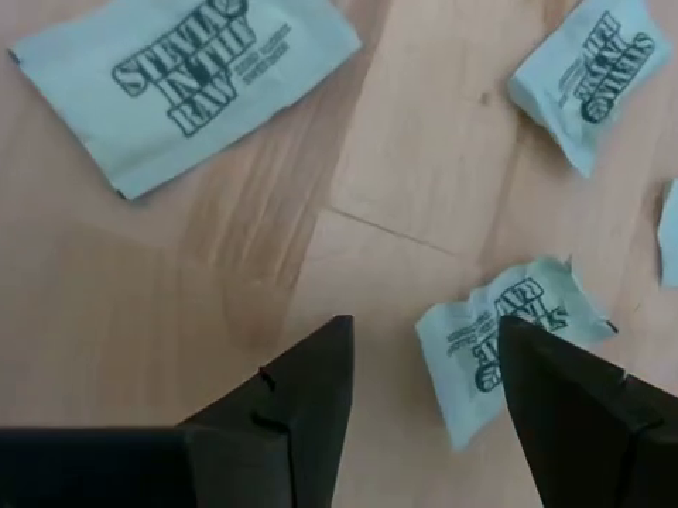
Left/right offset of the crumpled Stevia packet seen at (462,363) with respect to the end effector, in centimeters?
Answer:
1.2 centimeters to the right
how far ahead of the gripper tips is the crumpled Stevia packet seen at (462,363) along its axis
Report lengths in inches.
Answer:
0.3 inches
